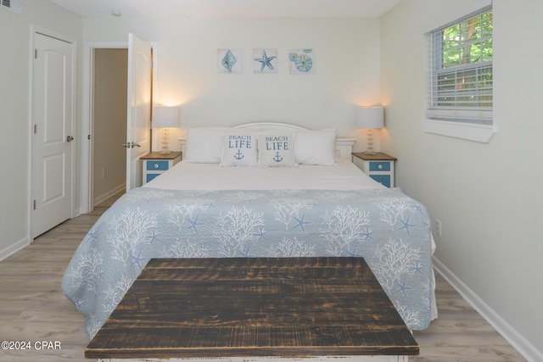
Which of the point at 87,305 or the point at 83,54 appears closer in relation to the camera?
the point at 87,305

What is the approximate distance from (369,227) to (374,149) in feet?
9.26

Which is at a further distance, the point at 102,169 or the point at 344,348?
the point at 102,169

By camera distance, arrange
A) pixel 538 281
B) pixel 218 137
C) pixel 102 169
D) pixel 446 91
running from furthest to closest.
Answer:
pixel 102 169
pixel 218 137
pixel 446 91
pixel 538 281

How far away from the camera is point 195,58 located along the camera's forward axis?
4855 mm

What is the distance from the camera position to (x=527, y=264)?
7.09 feet

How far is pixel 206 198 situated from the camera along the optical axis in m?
2.52

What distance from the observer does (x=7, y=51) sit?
11.5 feet

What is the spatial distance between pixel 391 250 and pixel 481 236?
77 cm

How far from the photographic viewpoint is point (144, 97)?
14.9 ft

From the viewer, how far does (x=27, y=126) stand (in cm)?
386

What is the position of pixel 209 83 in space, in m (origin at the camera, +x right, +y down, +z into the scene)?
(-0.72, -1.14, 4.89)

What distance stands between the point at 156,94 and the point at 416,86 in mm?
2856

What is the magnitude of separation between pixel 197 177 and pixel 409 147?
204cm

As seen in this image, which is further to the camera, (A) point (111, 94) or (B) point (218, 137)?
(A) point (111, 94)

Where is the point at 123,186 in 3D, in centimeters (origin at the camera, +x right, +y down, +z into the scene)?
(-239, 10, 678)

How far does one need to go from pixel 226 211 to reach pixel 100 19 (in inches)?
142

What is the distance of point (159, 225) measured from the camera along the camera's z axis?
2.33 m

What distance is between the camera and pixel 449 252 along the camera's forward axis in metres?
3.14

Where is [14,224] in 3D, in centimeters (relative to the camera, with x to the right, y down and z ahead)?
(-227, 38, 371)

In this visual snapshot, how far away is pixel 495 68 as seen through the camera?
2.46 meters

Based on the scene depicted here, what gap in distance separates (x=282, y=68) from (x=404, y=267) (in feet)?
10.5

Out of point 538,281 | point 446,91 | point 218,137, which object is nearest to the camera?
point 538,281
